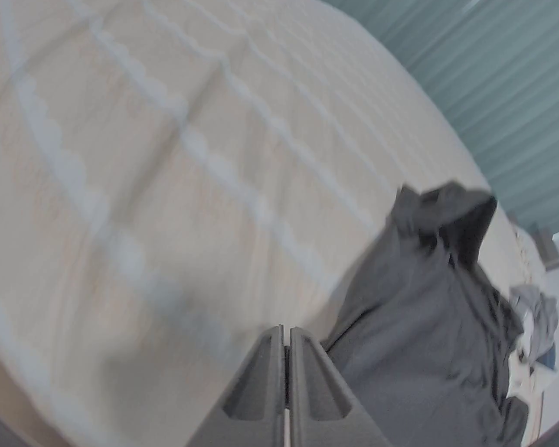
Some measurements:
the spot at pixel (269, 109) distance from lens (centimeters) = 18.8
nearest to cam (the spot at pixel (188, 284)|the spot at pixel (247, 215)) = spot at pixel (188, 284)
estimated 3D distance, the spot at pixel (188, 284) to the spot at pixel (269, 109) (centimeters) = 16.1
distance camera to the spot at pixel (452, 318) (centimeters) = 21.1
the spot at pixel (149, 77) compared to the spot at pixel (253, 55), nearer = spot at pixel (149, 77)
the spot at pixel (155, 55) observed depth (centimeters) = 14.4
